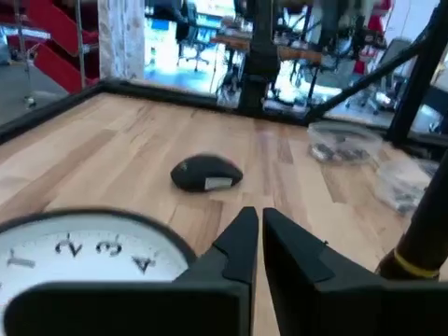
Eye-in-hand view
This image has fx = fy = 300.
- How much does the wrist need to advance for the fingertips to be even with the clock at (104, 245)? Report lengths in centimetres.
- About 14.1 centimetres, forward only.
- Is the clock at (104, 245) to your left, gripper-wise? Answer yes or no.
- Yes.
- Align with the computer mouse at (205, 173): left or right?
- Left, no doubt.
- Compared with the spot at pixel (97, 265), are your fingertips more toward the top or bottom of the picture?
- The fingertips are closer to the top edge than the spot at pixel (97, 265).
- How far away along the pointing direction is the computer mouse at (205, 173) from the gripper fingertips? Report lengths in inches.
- The computer mouse at (205, 173): 11.7 inches.
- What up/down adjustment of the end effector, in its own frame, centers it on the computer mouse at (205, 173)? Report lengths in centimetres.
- Shift 9.1 centimetres down.
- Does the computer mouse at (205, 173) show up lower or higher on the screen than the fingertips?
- In the picture, the computer mouse at (205, 173) appears higher than the fingertips.
